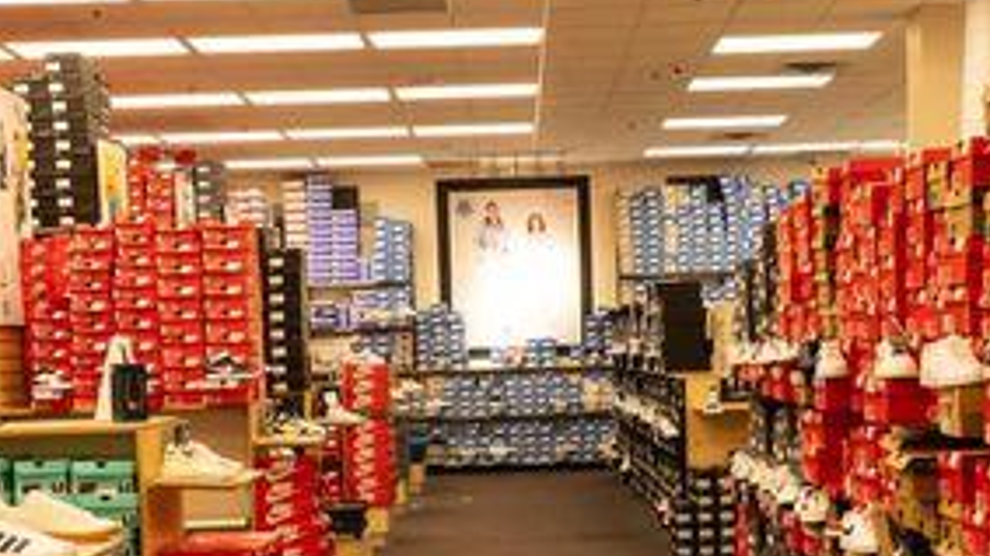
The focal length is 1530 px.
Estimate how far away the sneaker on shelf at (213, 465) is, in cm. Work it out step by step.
Endpoints: (159, 473), (256, 473)
Real size: about 37.2 cm
Apparent size = 256 - 159 = 97 px
Distance from the camera = focal length * real size / apparent size = 1530 * 37.2 / 97 = 586.8 cm
